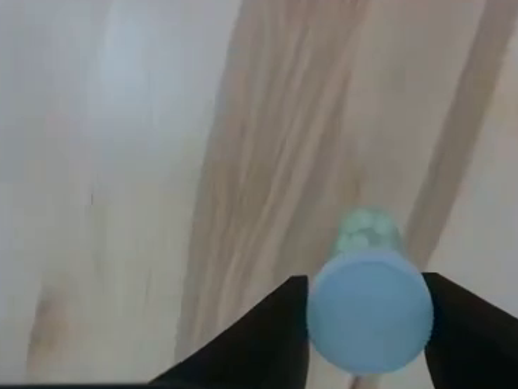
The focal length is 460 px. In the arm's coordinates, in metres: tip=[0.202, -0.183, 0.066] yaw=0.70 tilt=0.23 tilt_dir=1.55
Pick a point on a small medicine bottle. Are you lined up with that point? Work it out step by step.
Small medicine bottle: pixel (369, 309)
Going straight down, the gripper lands at: (361, 294)
Error right in the image ≈ -0.003 m
Error up in the image ≈ 0.004 m
Image right, in the arm's axes = (cos(yaw), sin(yaw)) = (cos(0.70), sin(0.70)) = (0.765, 0.644)
Image up, in the arm's axes = (-sin(yaw), cos(yaw)) = (-0.644, 0.765)
Move = error right × image right + error up × image up = -0.003 × (0.765, 0.644) + 0.004 × (-0.644, 0.765) = (-0.005, 0.001) m
Goal = tip + move = (0.202, -0.183) + (-0.005, 0.001) = (0.197, -0.182) m
Distance to move = √((-0.005)² + 0.001²) = 0.005 m
Lined up (within 0.02 m)? 0.005 < 0.02, so yes
